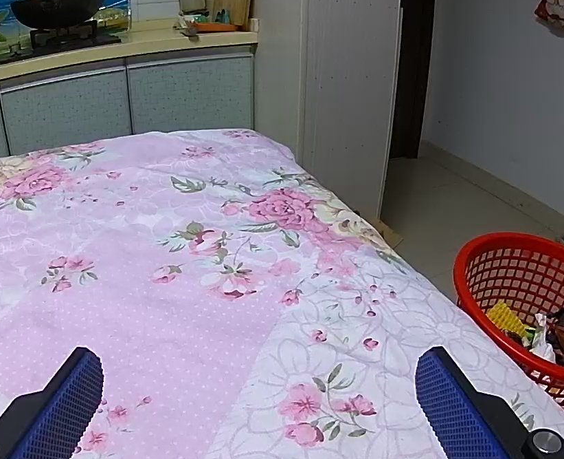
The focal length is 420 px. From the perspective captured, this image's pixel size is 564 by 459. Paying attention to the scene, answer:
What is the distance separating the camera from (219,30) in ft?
3.802

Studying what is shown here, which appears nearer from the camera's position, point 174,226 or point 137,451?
point 137,451

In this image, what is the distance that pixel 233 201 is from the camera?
0.394m

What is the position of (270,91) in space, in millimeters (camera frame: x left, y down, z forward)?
(30, -390, 1160)

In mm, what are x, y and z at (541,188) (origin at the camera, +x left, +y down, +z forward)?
(-1309, -213, 1838)

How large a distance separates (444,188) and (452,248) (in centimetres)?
59.3

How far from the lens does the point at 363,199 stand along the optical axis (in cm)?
129.3

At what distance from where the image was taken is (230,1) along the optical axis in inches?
45.98

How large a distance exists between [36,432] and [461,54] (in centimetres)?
246.0

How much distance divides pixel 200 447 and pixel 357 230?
0.235 meters

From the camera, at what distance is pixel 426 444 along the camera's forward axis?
0.186 metres

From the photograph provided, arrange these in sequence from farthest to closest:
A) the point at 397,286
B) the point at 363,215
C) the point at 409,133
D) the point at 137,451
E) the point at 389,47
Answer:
the point at 409,133
the point at 363,215
the point at 389,47
the point at 397,286
the point at 137,451

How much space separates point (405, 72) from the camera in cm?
221.3

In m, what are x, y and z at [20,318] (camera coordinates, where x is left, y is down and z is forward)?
(0.183, 0.062, 0.252)

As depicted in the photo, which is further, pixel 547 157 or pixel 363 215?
pixel 547 157

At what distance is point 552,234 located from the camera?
1738mm

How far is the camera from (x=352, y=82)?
1069 millimetres

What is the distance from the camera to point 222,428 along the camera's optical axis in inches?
7.78

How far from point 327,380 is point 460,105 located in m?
2.336

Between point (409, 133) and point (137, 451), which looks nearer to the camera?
point (137, 451)

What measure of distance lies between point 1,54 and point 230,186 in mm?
1128

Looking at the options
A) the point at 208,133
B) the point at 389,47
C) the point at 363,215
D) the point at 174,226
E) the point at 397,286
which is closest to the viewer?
the point at 397,286

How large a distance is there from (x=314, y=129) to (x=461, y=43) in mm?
1514
